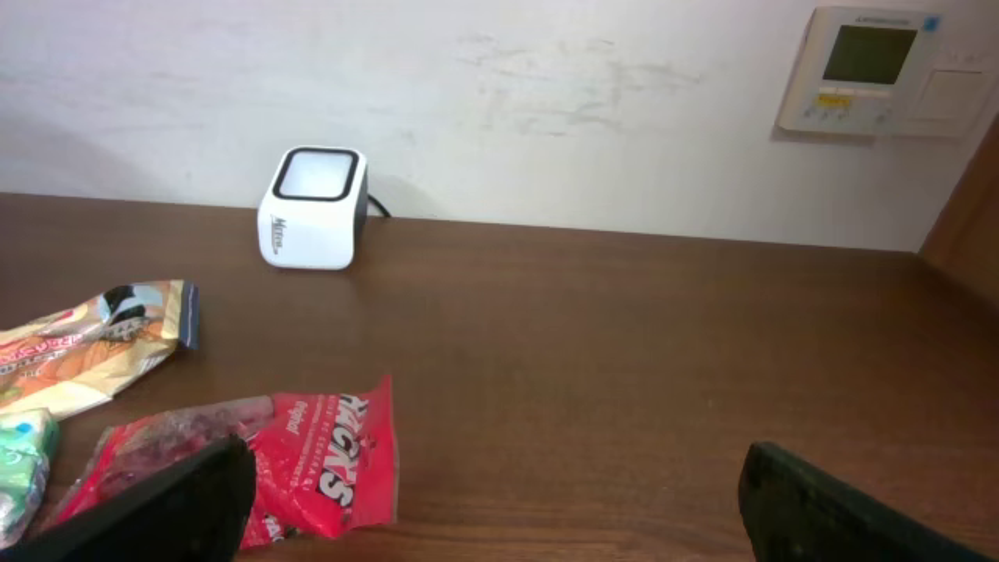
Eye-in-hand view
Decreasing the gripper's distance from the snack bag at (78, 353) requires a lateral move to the left.
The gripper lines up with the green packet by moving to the left.
